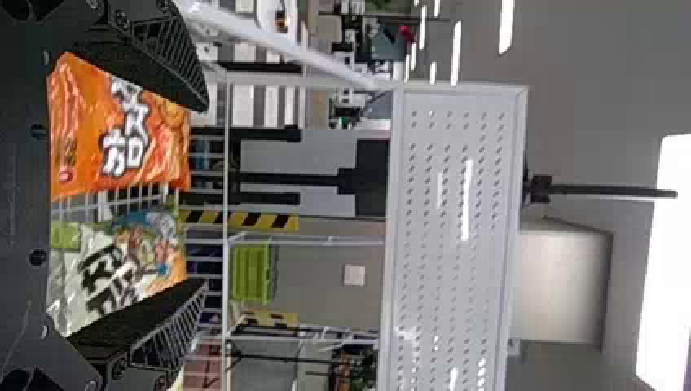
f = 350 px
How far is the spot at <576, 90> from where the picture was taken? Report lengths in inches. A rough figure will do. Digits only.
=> 103
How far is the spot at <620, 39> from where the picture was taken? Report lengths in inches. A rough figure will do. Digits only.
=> 88
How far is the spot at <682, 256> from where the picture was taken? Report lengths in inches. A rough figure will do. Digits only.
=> 64
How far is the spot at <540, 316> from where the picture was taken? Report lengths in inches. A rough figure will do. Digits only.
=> 85
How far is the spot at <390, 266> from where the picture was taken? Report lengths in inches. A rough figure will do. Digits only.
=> 21
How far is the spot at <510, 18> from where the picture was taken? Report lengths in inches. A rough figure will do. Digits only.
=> 151
